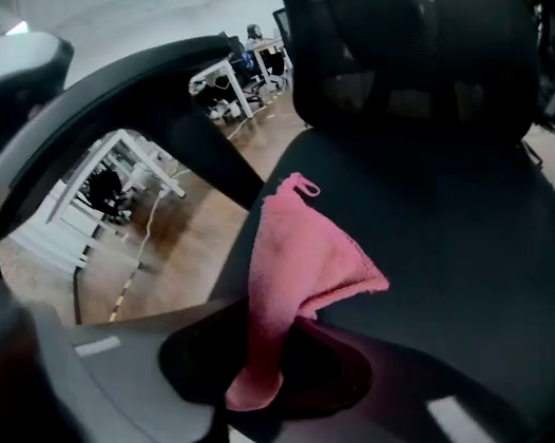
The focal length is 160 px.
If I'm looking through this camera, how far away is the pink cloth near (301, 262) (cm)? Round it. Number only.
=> 8
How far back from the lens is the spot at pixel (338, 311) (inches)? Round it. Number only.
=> 4
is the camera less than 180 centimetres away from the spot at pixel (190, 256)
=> yes
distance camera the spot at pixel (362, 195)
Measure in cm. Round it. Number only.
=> 16
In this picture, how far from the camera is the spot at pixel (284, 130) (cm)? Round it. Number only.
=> 127
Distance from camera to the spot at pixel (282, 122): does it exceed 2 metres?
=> no
